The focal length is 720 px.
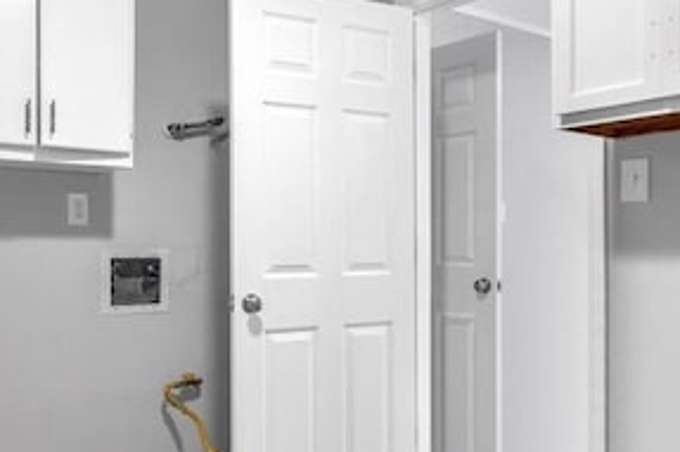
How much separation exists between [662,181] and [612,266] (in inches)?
11.4

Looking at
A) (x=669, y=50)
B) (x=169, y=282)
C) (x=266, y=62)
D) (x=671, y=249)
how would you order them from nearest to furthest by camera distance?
(x=669, y=50)
(x=671, y=249)
(x=266, y=62)
(x=169, y=282)

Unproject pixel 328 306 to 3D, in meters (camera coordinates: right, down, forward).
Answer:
(-0.05, 0.31, 2.70)

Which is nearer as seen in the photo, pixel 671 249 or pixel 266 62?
pixel 671 249

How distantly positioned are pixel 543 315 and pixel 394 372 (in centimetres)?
103

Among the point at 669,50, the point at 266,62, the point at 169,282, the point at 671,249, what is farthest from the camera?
the point at 169,282

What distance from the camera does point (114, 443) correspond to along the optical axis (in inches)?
115

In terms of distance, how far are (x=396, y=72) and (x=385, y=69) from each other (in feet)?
0.19

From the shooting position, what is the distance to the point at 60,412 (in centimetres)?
279

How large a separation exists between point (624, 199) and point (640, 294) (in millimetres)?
286

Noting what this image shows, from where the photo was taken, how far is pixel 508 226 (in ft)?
10.9

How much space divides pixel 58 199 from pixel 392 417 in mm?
1585

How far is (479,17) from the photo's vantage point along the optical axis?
3473mm

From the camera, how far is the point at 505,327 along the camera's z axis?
10.9 ft

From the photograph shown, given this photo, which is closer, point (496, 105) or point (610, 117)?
point (610, 117)

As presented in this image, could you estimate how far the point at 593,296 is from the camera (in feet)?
7.26

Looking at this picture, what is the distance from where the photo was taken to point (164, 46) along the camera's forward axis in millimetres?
3146

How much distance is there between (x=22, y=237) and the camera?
8.96ft

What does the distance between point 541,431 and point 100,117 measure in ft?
8.00

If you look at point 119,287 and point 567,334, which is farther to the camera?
point 567,334

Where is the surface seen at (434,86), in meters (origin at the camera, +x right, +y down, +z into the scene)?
(0.46, -0.67, 3.53)

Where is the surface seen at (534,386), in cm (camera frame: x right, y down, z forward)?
(93, 78, 342)

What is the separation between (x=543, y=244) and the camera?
3.55 m
